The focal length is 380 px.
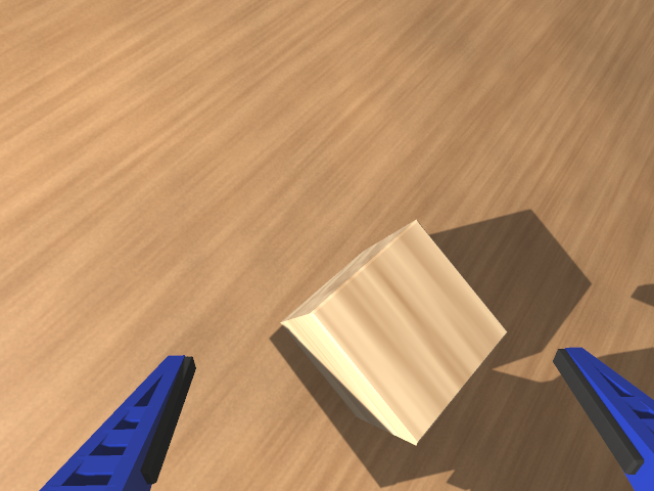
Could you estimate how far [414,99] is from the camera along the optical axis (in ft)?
0.465

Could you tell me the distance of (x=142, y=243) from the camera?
102 mm

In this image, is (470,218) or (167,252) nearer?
(167,252)

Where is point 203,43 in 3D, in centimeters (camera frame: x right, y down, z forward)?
(-3.9, -6.4, 12.2)

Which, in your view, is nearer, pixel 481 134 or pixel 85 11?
pixel 85 11

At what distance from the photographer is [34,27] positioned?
10.7cm

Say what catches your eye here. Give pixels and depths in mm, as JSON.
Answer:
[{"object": "cube", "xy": [396, 332], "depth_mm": 81}]

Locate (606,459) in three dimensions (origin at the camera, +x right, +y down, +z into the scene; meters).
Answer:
(0.094, 0.072, 0.128)

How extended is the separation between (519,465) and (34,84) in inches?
7.04

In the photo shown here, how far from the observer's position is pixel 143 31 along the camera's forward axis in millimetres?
117

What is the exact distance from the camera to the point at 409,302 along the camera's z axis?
83mm

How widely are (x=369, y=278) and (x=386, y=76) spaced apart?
3.61 inches

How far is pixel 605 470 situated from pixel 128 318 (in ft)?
0.513

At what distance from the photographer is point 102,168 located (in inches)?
4.08

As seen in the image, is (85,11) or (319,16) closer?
(85,11)

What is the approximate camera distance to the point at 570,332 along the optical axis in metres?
0.137

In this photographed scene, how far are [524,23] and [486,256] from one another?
0.374ft

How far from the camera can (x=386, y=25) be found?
0.481ft
